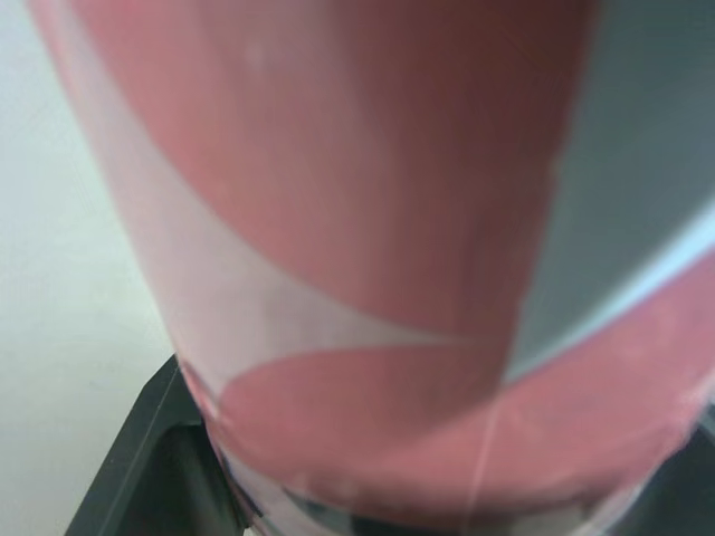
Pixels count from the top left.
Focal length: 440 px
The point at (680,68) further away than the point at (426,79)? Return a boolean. true
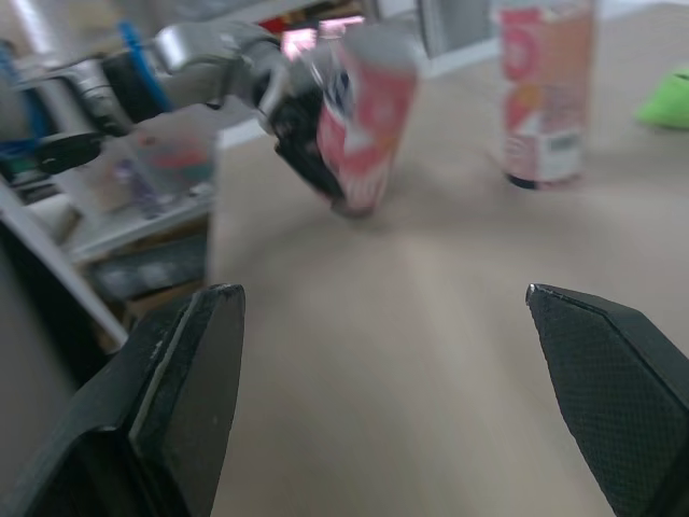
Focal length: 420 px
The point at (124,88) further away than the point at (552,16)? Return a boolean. true
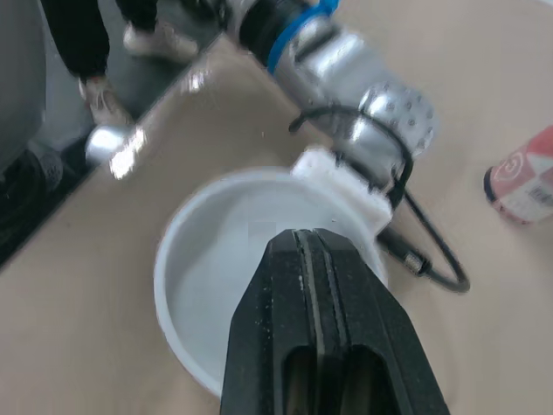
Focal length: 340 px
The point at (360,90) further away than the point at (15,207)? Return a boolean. false
